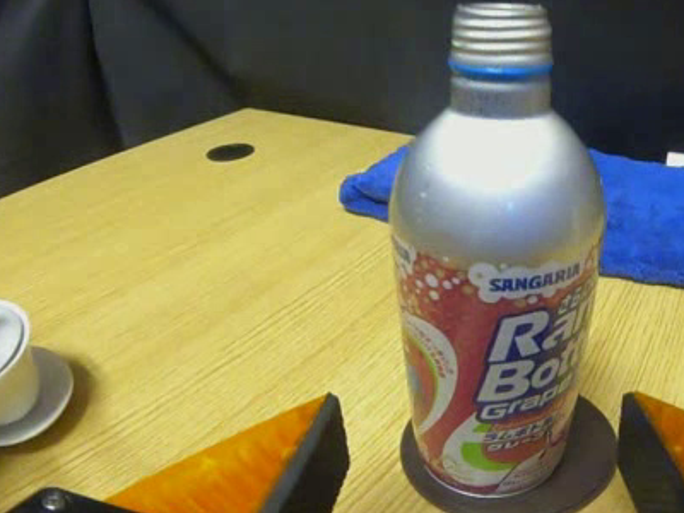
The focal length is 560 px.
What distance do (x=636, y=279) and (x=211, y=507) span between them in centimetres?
28.5

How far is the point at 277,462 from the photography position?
121mm

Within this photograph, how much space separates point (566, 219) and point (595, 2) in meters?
0.352

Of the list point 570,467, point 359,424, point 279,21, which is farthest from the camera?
point 279,21

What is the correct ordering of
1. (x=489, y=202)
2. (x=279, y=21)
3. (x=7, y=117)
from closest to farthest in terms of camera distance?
(x=489, y=202), (x=279, y=21), (x=7, y=117)

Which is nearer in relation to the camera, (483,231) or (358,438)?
(483,231)

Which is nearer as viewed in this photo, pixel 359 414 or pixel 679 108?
pixel 359 414

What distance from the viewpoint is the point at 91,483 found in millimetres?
219

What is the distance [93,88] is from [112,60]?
5.0cm

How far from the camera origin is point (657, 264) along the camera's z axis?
0.285m

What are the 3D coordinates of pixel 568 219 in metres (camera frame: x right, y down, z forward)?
(0.050, -0.009, 0.115)

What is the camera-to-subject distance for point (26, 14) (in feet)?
1.930

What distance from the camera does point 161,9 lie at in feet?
1.876

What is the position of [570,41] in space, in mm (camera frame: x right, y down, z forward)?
(183, -199, 388)

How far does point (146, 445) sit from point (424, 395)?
0.497ft

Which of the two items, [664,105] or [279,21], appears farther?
[279,21]

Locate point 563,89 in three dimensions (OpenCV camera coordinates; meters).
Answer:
(0.186, -0.160, 0.417)

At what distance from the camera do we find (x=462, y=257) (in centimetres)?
12.1

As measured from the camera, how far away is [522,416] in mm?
152

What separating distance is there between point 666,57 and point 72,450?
1.613 ft

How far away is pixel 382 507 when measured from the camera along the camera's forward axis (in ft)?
0.661

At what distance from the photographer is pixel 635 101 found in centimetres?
38.2

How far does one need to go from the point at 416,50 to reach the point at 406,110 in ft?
0.234
